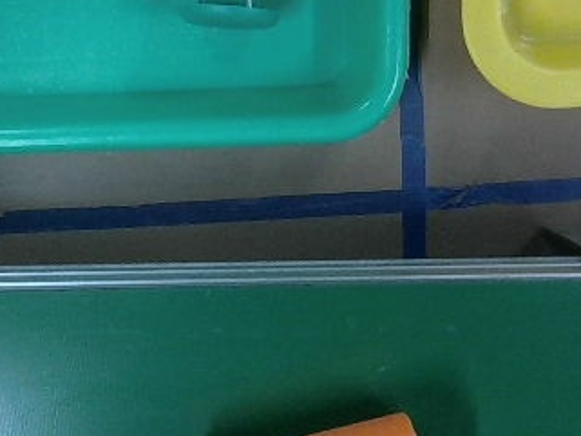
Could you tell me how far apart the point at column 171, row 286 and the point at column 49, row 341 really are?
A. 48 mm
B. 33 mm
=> A
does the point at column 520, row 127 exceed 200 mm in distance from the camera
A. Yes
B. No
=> A
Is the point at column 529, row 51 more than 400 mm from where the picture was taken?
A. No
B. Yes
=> A
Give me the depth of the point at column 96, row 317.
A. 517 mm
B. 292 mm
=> B
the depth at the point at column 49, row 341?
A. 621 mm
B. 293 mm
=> B
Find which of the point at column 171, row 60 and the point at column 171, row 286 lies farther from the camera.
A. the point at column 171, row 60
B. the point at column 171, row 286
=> A
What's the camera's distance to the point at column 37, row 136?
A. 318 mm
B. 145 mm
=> A
